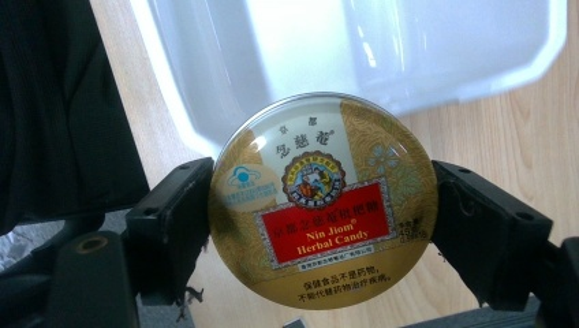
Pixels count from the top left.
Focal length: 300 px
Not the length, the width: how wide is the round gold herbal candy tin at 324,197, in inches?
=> The round gold herbal candy tin at 324,197: about 3 inches.
